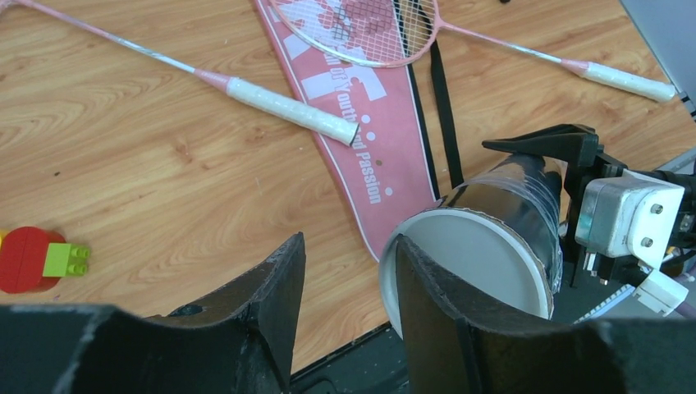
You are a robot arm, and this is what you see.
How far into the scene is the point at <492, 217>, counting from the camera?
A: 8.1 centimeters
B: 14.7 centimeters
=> B: 14.7 centimeters
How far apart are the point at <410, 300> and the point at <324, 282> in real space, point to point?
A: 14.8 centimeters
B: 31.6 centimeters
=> B: 31.6 centimeters
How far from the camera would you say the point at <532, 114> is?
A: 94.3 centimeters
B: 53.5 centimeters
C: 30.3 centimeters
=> B: 53.5 centimeters
